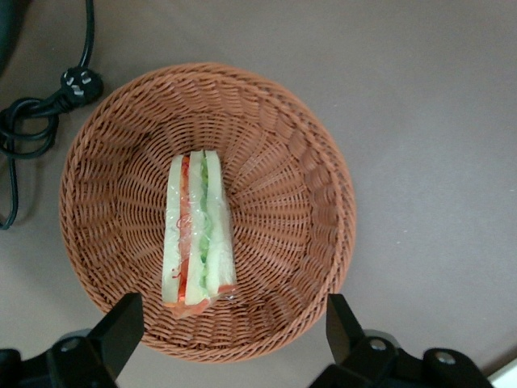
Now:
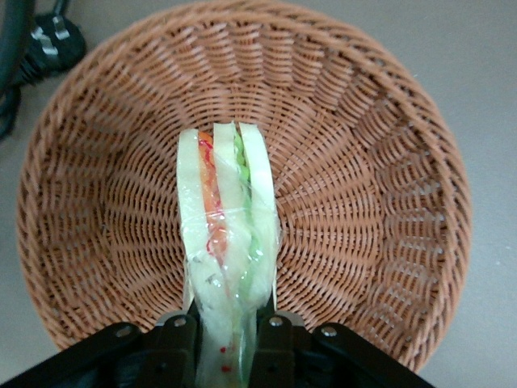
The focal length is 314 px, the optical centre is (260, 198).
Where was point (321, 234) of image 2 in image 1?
[264, 219]
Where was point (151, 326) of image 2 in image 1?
[149, 283]
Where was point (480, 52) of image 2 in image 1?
[381, 89]
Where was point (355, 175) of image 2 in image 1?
[289, 178]
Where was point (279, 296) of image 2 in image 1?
[237, 263]
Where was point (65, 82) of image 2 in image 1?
[89, 117]
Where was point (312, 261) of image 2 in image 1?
[259, 238]
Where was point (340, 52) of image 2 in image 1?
[266, 99]
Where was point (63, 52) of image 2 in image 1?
[87, 92]
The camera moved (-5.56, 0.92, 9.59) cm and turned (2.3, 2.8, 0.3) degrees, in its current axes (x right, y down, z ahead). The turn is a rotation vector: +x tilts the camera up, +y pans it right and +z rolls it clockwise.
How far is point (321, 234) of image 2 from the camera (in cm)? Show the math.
Same point in image 1: (264, 219)
Lens distortion: small
With the camera's turn undone = (264, 219) rotated by (-2.3, -2.8, -0.3) degrees = (249, 232)
Shift in x = 249 − 321 = -72 px
Pixels from centre = 249 − 260 = -11 px
Depth = (focal length × move right − pixels from centre × move ahead) ÷ shift = (314 × (-5.56) − (-11) × 9.59) ÷ (-72) = (-1745.84 − (-105.49)) ÷ (-72) = -1640.35 ÷ (-72) = 22.8 cm
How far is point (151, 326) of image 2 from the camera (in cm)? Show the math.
Same point in image 1: (149, 283)
Lens distortion: small
With the camera's turn undone = (149, 283) rotated by (-2.3, -2.8, -0.3) degrees = (130, 299)
Shift in y = 299 − 326 = -27 px
Pixels from centre = 299 − 198 = 101 px
Depth = (focal length × move down − pixels from centre × move ahead) ÷ shift = (314 × 0.92 − 101 × 9.59) ÷ (-27) = (288.88 − 968.59) ÷ (-27) = -679.71 ÷ (-27) = 25.2 cm
